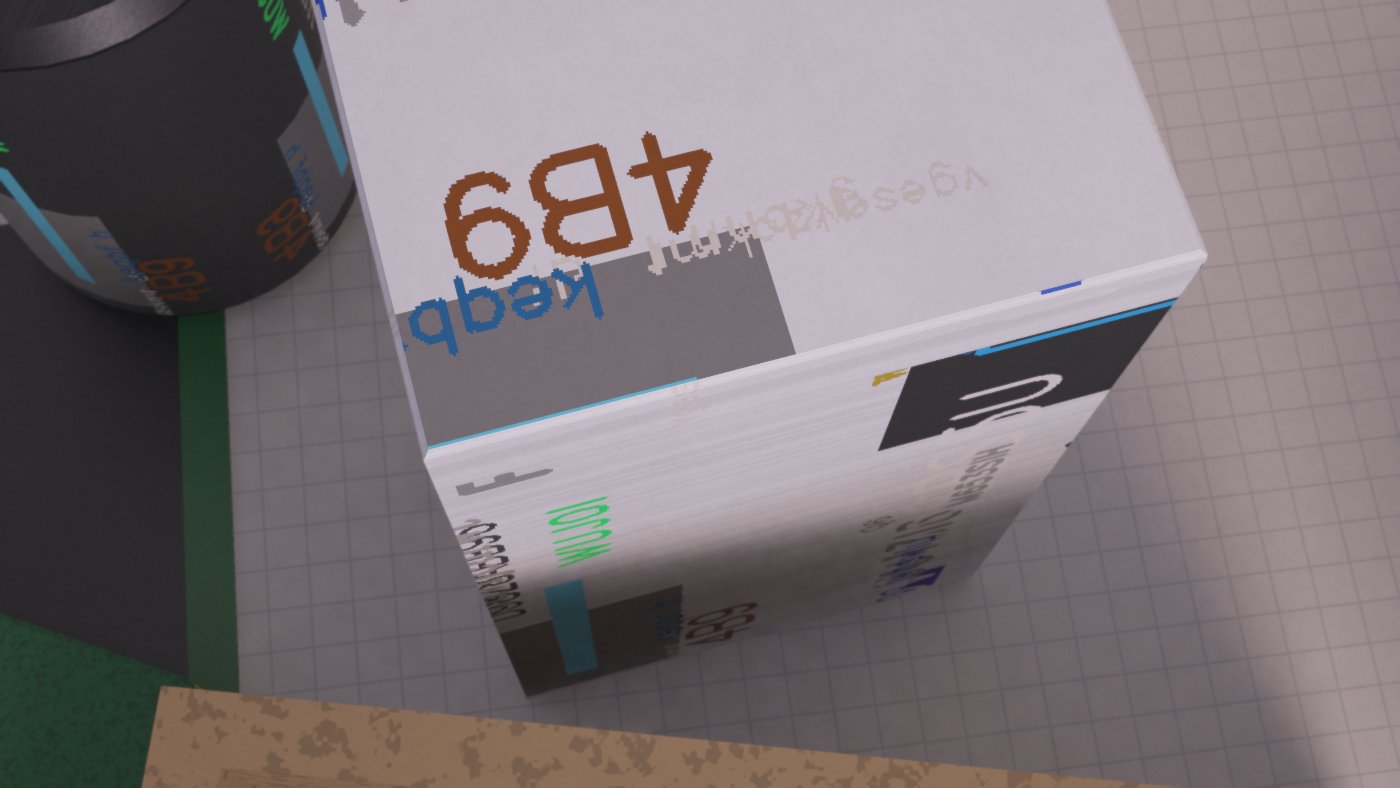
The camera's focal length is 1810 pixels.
farthest of the box at pixel [747, 291] and point [329, 188] ... point [329, 188]
3D dist the box at pixel [747, 291] to point [178, 29] (inches) ... 4.8
point [213, 218] vs point [720, 443] farther ... point [213, 218]
